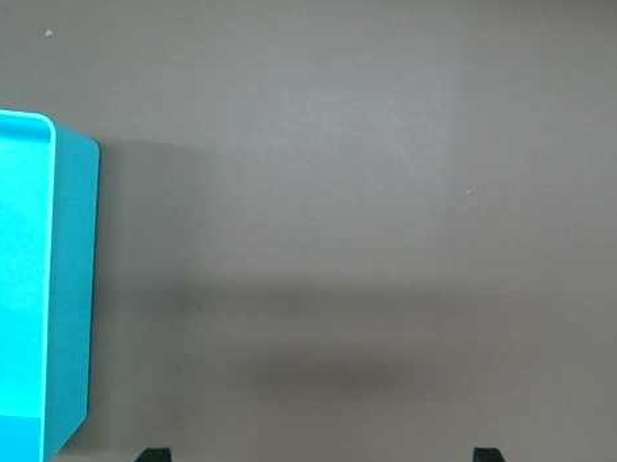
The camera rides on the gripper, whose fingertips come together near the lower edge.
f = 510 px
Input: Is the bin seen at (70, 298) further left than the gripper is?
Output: yes
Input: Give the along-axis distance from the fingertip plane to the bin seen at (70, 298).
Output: 303 mm
